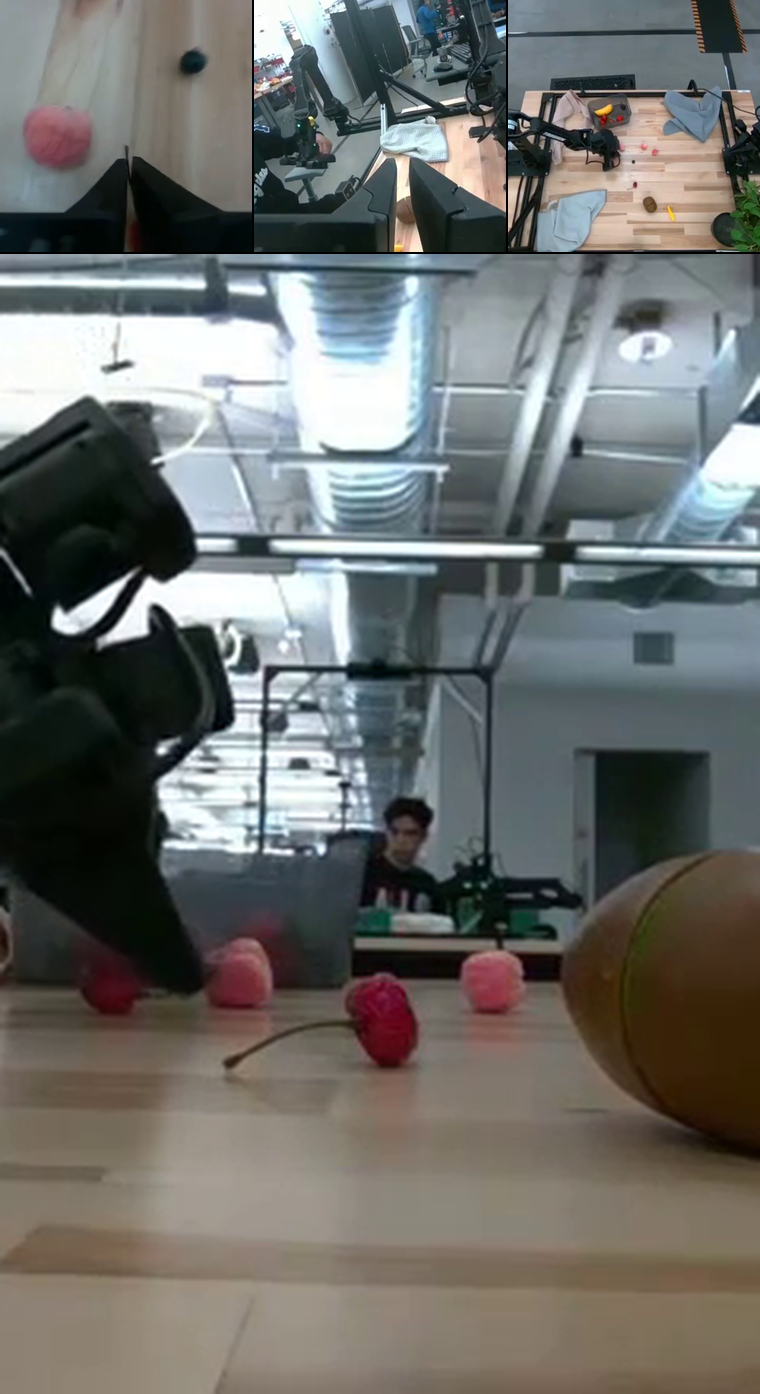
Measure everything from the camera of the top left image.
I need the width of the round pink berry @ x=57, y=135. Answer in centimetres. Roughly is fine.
I'd say 3 cm.
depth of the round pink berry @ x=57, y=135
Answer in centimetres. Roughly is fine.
Looks like 10 cm.
